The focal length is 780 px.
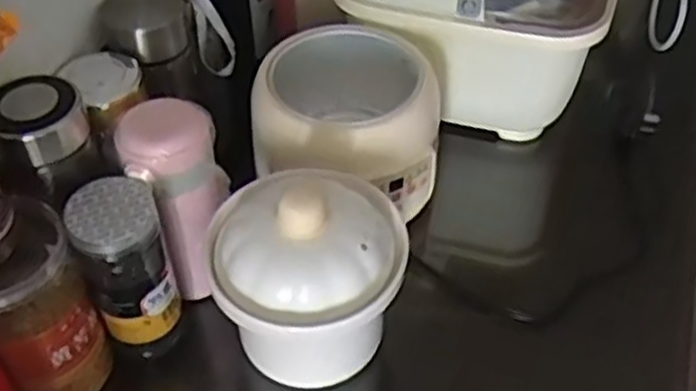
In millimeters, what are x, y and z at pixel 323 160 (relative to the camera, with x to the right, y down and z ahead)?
(-20, -28, 618)

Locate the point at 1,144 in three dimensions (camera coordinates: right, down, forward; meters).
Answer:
(-0.228, -0.034, 0.509)

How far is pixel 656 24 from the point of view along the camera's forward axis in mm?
889

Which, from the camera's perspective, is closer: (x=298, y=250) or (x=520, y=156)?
(x=298, y=250)

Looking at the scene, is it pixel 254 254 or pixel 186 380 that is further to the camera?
pixel 186 380

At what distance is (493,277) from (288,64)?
1.131ft

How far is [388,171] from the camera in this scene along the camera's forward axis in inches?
24.69

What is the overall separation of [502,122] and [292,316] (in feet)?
1.192

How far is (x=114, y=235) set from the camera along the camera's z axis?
0.507 meters

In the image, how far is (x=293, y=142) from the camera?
2.032 feet

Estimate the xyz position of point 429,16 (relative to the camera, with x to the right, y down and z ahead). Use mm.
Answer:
(71, -156, 678)

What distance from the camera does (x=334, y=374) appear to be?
1.953ft

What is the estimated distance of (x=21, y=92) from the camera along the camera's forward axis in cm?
50.9

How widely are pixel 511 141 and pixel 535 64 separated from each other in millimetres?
127

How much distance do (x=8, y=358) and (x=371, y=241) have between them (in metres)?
0.256

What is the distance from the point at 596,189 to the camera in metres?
0.794

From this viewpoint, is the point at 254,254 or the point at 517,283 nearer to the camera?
the point at 254,254

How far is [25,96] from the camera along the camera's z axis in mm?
509

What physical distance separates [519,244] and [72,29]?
1.675 feet

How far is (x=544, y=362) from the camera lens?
2.000ft

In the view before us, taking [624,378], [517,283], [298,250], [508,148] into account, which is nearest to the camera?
[298,250]

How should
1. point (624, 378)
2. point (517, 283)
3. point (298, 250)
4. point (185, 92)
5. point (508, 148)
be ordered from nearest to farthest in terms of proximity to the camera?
point (298, 250), point (624, 378), point (185, 92), point (508, 148), point (517, 283)

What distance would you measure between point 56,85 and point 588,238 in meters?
0.558
